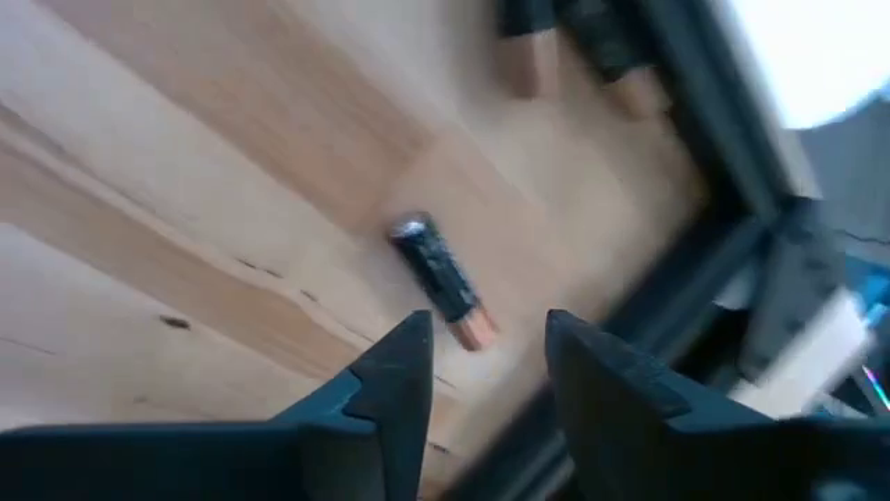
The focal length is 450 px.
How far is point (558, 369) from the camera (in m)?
0.10
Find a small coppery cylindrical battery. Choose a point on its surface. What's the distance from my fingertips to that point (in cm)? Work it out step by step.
Where the fingertips would meet: pixel (497, 327), depth ≈ 10.9 cm
Small coppery cylindrical battery: pixel (415, 238), depth ≈ 12.9 cm
Ahead = object depth − fingertip depth = 12.9 − 10.9 = 2.0 cm
Right of the fingertips ≈ -2.1 cm
Down from the fingertips ≈ -2.2 cm
Straight-line distance = √(ahead² + right² + down²) = √(2.0² + (-2.1)² + (-2.2)²) = 3.6 cm
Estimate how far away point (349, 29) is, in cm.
10.9
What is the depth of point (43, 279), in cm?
10.4
